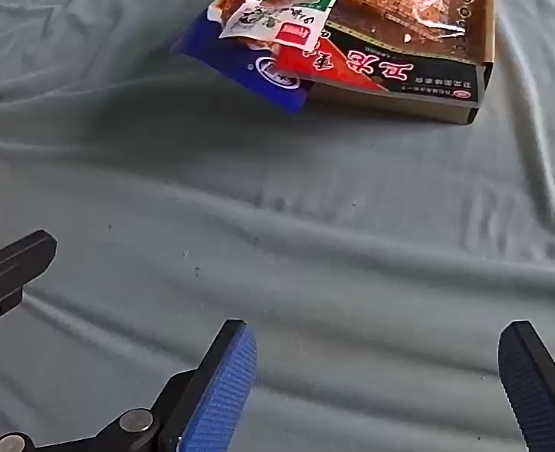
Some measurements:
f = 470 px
- the point at (x=541, y=101) z-depth: 13.9 inches
- far object the point at (x=456, y=306) vs the point at (x=448, y=117): the point at (x=448, y=117)
- true distance the point at (x=364, y=225) to the point at (x=448, y=117): 4.5 inches
